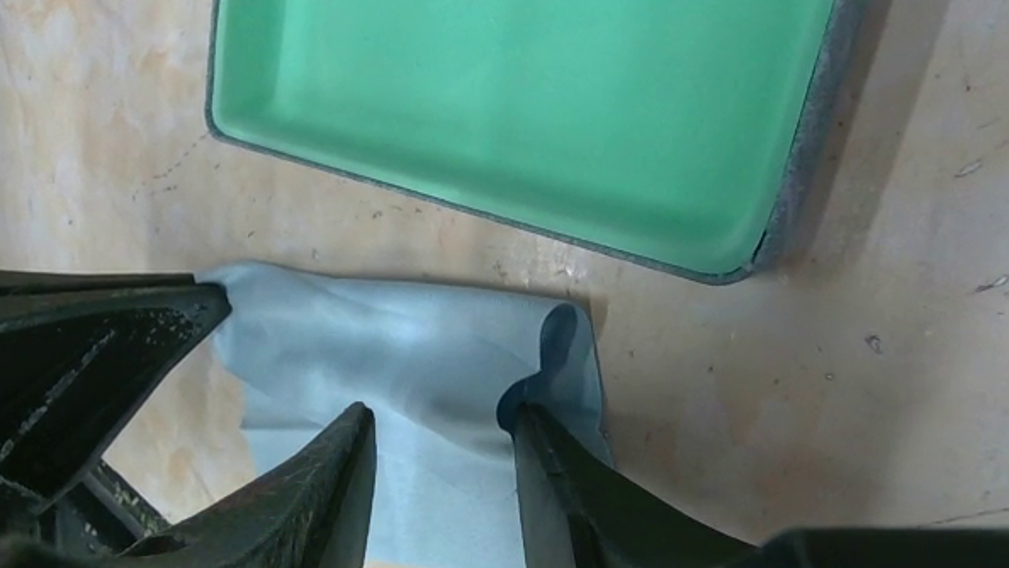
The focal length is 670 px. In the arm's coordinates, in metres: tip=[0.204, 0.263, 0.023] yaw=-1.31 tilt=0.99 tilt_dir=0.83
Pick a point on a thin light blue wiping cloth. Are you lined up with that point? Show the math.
Thin light blue wiping cloth: pixel (444, 361)
Where the gripper would land, going straight down: (483, 406)
Offset right in the picture: about -0.013 m
Offset up in the picture: about 0.011 m
Picture right, in the arm's axes = (cos(yaw), sin(yaw)) = (cos(-1.31), sin(-1.31)) = (0.258, -0.966)
Picture up, in the arm's axes = (-sin(yaw), cos(yaw)) = (0.966, 0.258)
Move = offset right * picture right + offset up * picture up = -0.013 * (0.258, -0.966) + 0.011 * (0.966, 0.258) = (0.007, 0.015) m
Target = tip + move = (0.204, 0.263) + (0.007, 0.015) = (0.211, 0.278) m
Length of the move = sqrt(0.007^2 + 0.015^2) = 0.017 m
Lined up (within 0.02 m)? 0.017 < 0.02, so yes
